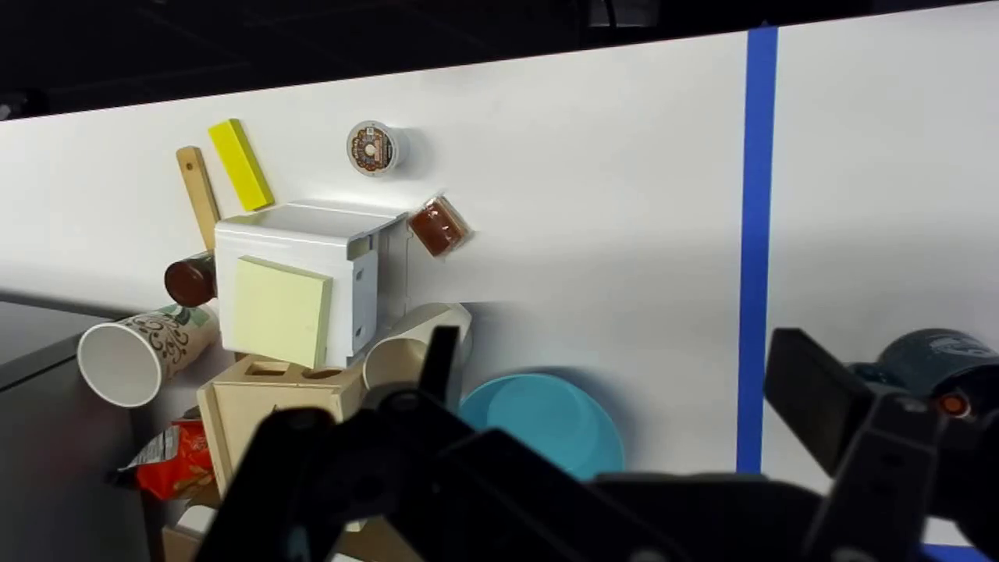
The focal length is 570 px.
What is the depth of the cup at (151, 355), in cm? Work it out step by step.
Real size ≈ 7.8 cm
Edge pixels: (141, 314), (160, 387)
Size in the image = √((160 − 141)² + (387 − 314)²) = 75 px
Depth = focal length × real size ÷ size in the image = 570 × 7.8 ÷ 75 = 59.3 cm
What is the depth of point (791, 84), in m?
0.479
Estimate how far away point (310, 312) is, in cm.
46.1
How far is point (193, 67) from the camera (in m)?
1.431
